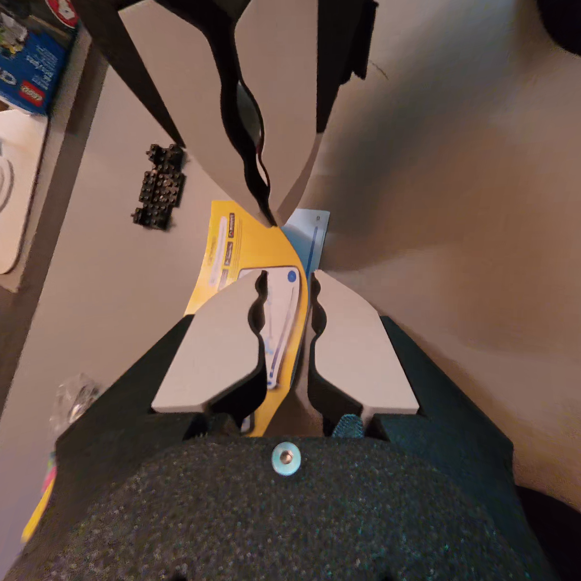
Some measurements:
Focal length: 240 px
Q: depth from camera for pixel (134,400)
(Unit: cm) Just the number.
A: 6
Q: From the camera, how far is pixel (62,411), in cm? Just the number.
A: 25
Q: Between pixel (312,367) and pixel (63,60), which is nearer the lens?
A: pixel (312,367)
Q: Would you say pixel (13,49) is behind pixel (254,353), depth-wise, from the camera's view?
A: yes
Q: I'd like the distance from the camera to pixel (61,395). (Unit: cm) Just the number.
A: 25
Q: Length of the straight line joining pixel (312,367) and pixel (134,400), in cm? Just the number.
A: 5
